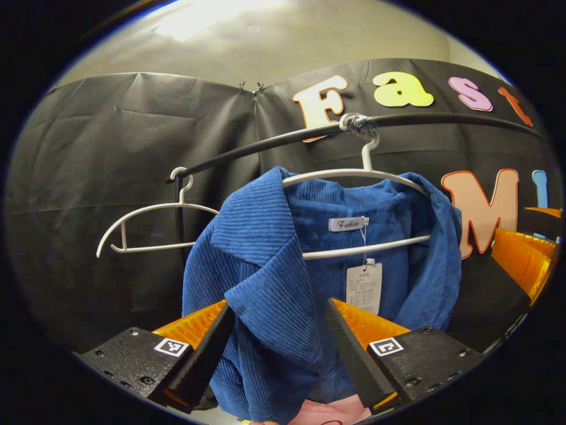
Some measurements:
The picture puts pixel (x=203, y=325) at a depth of 85 millimeters.
Pixel (x=303, y=110) sits 715 millimeters from the camera.
Pixel (x=275, y=244) and pixel (x=203, y=325) sit about 79 millimeters from each other.
The camera sees pixel (x=430, y=232) at a depth of 199 millimeters.
